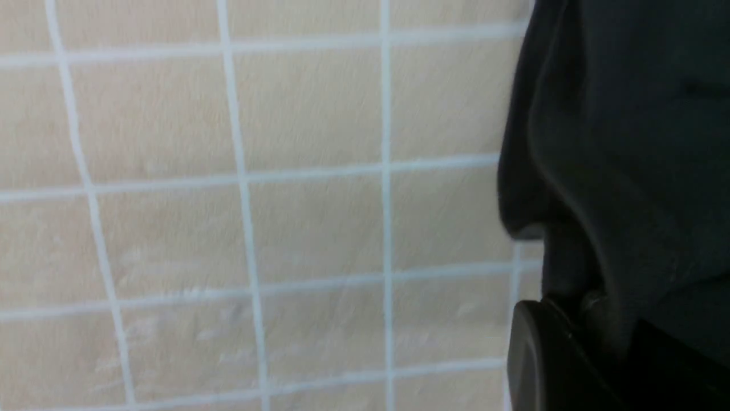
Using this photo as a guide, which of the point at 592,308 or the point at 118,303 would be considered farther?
the point at 118,303

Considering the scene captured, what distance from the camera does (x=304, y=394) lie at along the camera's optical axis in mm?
203

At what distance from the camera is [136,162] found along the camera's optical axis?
16.8cm

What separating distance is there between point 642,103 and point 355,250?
0.103 metres

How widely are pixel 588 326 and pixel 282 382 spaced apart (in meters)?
0.131

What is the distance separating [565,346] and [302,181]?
0.347 ft

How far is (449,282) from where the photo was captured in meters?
0.195

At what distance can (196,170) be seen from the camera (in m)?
0.171

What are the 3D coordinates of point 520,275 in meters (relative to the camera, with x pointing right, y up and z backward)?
(0.059, -0.024, -0.196)

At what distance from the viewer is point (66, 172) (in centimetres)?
16.5

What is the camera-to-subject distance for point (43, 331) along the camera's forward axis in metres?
0.182

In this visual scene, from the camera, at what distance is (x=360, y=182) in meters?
0.179

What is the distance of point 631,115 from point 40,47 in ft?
0.577

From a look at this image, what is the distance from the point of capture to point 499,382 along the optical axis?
0.212 metres

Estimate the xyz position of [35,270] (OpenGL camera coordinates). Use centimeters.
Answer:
(-11.1, -2.0, -17.4)

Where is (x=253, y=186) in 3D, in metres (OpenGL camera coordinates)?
(-0.038, 0.009, -0.175)

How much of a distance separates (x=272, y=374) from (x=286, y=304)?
0.030 metres

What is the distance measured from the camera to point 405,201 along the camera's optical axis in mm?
182

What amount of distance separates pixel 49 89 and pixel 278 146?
6.9 centimetres

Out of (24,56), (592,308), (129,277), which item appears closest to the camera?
(592,308)

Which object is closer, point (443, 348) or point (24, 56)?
point (24, 56)

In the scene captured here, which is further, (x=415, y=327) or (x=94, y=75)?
(x=415, y=327)

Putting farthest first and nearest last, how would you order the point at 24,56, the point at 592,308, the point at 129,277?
the point at 129,277
the point at 24,56
the point at 592,308
